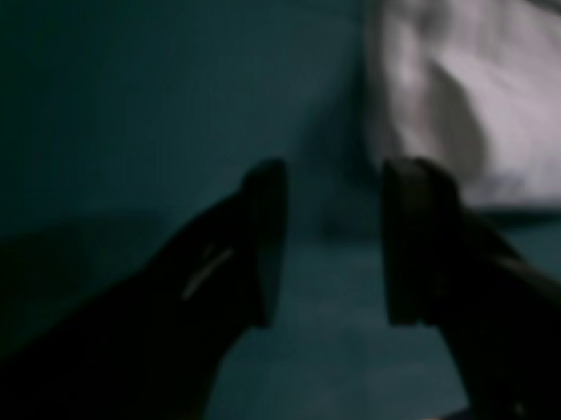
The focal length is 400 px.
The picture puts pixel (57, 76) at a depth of 12 cm.
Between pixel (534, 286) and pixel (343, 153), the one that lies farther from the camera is pixel (343, 153).
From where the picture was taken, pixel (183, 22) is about 13 cm away.
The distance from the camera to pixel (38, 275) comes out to 13 cm.
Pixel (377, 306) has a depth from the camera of 16 cm.
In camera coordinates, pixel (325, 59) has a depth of 14 cm.
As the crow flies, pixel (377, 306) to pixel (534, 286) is 11 cm.
